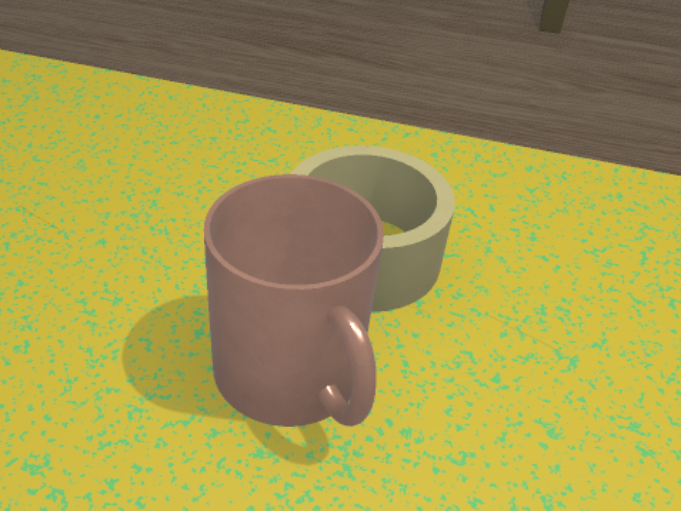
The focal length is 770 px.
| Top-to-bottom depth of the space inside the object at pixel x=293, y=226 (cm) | 9.1cm |
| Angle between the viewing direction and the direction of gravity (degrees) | 49° |
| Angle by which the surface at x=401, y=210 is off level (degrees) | 90° |
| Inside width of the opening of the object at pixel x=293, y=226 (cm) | 7.4cm |
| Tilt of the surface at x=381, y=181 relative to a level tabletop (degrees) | 90° |
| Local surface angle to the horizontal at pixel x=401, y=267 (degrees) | 90° |
